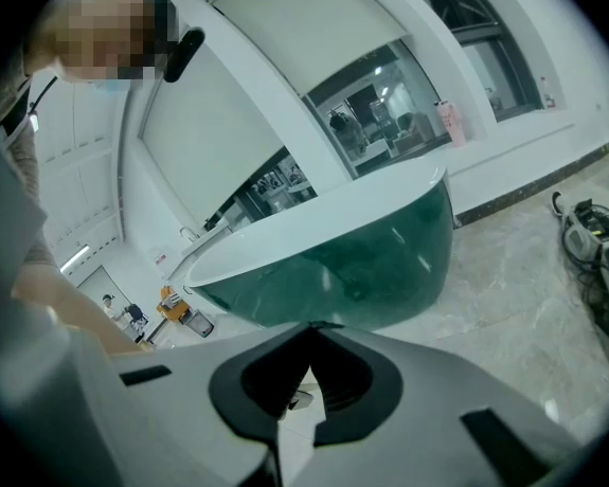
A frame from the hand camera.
Tell me if point <266, 248> is farther away than point <411, 184>.
yes
Compared with point <180, 213>, is point <317, 312> closer to the camera?
yes
Which one's nearer, point <184, 310> or point <270, 195>? Reply in plain English.
In the comparison between point <184, 310> and point <270, 195>, the closer to the camera is point <270, 195>.
What is the depth value of point <281, 244>? Give it in cm. Reply in plain English.
The camera's distance to point <281, 244> comes out to 105.5 centimetres.
